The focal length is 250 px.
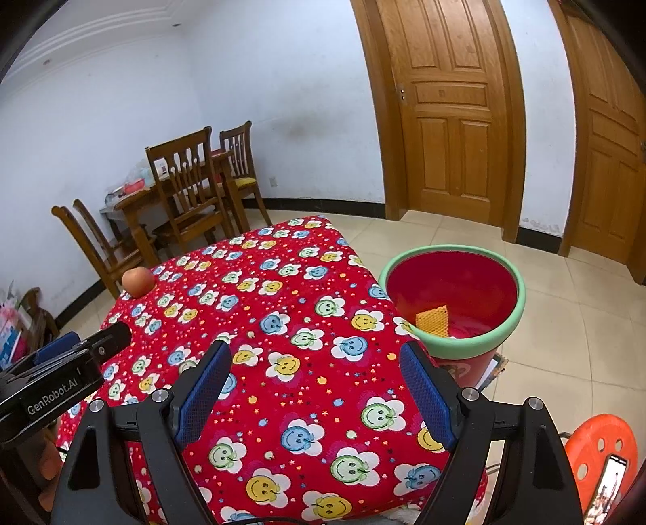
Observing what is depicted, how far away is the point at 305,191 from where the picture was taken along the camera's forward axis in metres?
2.148

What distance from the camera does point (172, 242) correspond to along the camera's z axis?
4.216ft

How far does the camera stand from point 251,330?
302mm

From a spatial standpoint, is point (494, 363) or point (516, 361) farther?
point (516, 361)

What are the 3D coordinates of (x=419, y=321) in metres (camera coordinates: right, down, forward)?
(0.215, 0.128, 0.515)

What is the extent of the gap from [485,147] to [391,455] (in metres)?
1.809

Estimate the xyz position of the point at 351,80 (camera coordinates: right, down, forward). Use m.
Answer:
(0.200, -1.243, 1.361)

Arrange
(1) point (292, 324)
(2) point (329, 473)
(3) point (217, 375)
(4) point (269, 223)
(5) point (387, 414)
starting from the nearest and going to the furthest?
(3) point (217, 375) < (2) point (329, 473) < (5) point (387, 414) < (1) point (292, 324) < (4) point (269, 223)

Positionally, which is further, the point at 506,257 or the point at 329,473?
the point at 506,257

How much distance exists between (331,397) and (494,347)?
0.743 ft

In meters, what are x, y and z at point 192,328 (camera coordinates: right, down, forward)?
(-0.194, 0.097, 0.326)

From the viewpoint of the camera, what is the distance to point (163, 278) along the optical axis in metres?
0.489

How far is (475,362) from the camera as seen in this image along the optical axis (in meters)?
0.301

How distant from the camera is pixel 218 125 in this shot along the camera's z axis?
2.227 metres

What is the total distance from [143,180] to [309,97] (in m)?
1.322

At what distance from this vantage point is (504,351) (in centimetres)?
73.3

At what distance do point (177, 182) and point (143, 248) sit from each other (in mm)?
406

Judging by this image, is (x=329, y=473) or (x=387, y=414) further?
(x=387, y=414)

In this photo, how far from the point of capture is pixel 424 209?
1825 millimetres

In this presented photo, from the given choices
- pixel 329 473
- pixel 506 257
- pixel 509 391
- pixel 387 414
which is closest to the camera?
pixel 329 473

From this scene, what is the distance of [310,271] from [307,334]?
0.132 meters

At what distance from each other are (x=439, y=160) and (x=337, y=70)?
0.959 metres

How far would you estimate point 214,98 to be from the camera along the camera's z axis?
204.4 cm
